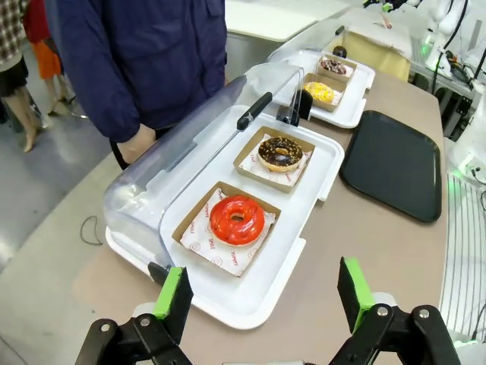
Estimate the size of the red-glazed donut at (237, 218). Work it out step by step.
Physical span ≈ 8.9 cm
Opposite edges: (211, 223), (264, 218)
Span in the image = √((264 − 211)² + (223 − 218)²) = 53 px
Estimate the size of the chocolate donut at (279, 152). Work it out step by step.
Physical span ≈ 9.2 cm
Opposite edges: (258, 154), (302, 154)
Span in the image = 302 − 258 = 44 px
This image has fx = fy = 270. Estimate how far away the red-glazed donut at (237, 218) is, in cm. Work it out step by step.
Distance = focal length × physical span / span in the image = 270 × 8.9 / 53 = 45.3 cm
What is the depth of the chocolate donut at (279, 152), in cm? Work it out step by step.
Distance = focal length × physical span / span in the image = 270 × 9.2 / 44 = 56.5 cm
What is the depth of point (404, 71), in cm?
148.5
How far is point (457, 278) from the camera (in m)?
0.57
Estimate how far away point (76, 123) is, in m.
2.07
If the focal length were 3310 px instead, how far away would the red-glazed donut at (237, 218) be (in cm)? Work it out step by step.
Distance = focal length × physical span / span in the image = 3310 × 8.9 / 53 = 555.8 cm
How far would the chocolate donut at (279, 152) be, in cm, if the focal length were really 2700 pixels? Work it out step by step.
Distance = focal length × physical span / span in the image = 2700 × 9.2 / 44 = 564.5 cm
